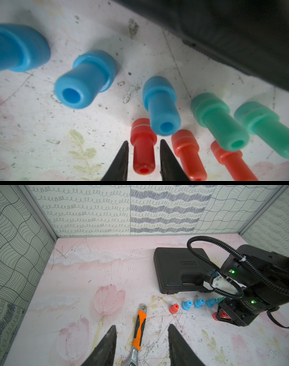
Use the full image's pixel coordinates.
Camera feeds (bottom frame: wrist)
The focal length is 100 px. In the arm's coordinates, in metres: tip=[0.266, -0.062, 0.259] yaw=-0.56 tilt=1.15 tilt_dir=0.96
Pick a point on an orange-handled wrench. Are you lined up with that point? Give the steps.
Orange-handled wrench: pixel (139, 330)
Where the gripper would land if lowered vertically: (134, 350)
Error right in the picture ~ 0.012 m
Error up in the picture ~ 0.044 m
Picture right, in the arm's axes = (cos(yaw), sin(yaw)) = (cos(-0.56), sin(-0.56)) = (0.847, -0.531)
Picture up, in the arm's axes = (-sin(yaw), cos(yaw)) = (0.531, 0.847)
Move = error right * picture right + error up * picture up = 0.012 * (0.847, -0.531) + 0.044 * (0.531, 0.847) = (0.034, 0.031) m
Goal = tip + move = (0.266, -0.062) + (0.034, 0.031) = (0.300, -0.031) m
Length of the move = sqrt(0.034**2 + 0.031**2) = 0.046 m
Lined up (within 0.02 m)? 0.046 >= 0.02, so no
